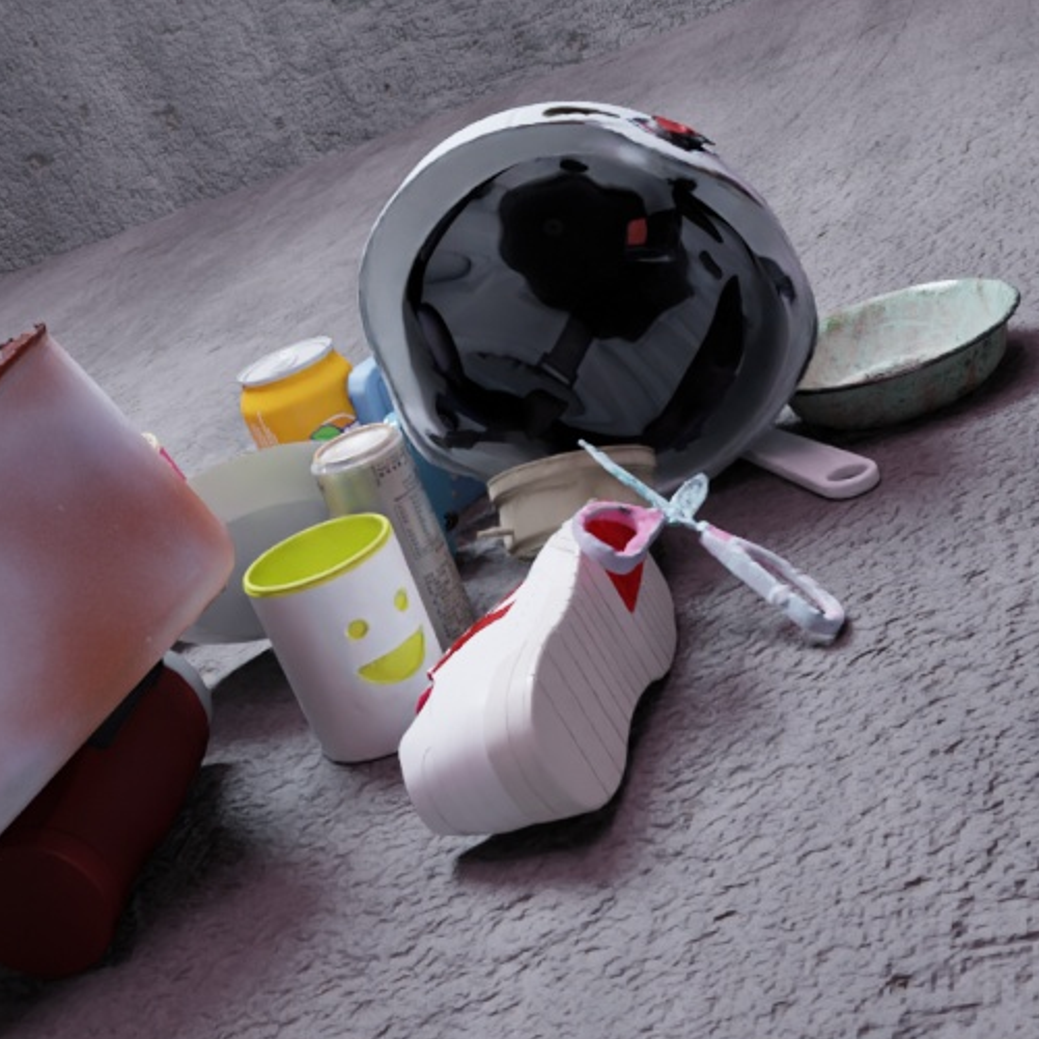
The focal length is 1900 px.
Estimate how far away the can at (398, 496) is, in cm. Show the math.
Opposite edges: (351, 425), (446, 649)
True span: about 13.3 cm
Span in pixels = sqrt((446 - 351)^2 + (649 - 425)^2) = 243 px
Depth = focal length * true span / span in pixels = 1900 * 13.3 / 243 = 104.0 cm
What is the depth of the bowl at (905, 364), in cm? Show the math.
Opposite edges: (791, 397), (1009, 324)
True span: about 13.9 cm
Span in pixels = sqrt((1009 - 791)^2 + (397 - 324)^2) = 230 px
Depth = focal length * true span / span in pixels = 1900 * 13.9 / 230 = 114.8 cm
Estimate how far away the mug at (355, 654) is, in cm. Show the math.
Opposite edges: (289, 536), (395, 753)
True span: about 12.6 cm
Span in pixels = sqrt((395 - 289)^2 + (753 - 536)^2) = 242 px
Depth = focal length * true span / span in pixels = 1900 * 12.6 / 242 = 98.9 cm
